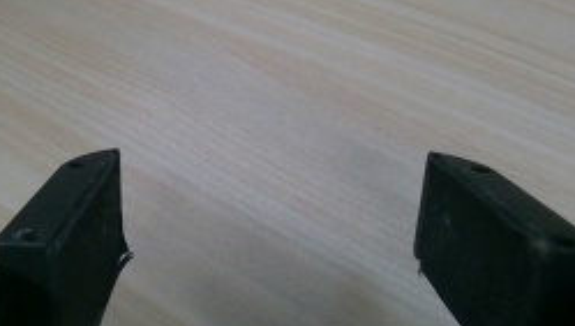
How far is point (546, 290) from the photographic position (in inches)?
2.82

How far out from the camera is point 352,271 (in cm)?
13.1

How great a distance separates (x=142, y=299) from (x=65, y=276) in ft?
0.198

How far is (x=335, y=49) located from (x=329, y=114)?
0.024 meters

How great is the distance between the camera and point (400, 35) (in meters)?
0.165

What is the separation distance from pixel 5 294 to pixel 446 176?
72 mm

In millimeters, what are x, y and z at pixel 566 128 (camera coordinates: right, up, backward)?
(79, 10, -155)

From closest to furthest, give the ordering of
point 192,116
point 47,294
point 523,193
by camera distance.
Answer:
1. point 47,294
2. point 523,193
3. point 192,116

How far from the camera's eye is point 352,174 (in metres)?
0.143

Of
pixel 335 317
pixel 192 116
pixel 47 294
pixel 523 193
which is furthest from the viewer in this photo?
pixel 192 116

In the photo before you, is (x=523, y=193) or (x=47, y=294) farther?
(x=523, y=193)

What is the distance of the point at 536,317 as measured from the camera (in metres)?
0.073

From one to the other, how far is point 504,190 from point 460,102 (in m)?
0.077

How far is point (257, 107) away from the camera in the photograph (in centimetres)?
14.9

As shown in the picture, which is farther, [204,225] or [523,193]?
[204,225]

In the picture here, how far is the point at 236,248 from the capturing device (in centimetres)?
13.0

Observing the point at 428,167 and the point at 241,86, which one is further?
the point at 241,86

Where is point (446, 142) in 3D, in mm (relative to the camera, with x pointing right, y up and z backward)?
(44, 6, -149)

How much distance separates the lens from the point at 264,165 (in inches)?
5.56

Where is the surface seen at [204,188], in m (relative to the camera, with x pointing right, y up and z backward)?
(-0.023, -0.007, -0.137)

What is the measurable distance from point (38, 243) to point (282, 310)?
7.5 centimetres

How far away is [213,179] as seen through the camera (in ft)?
0.453
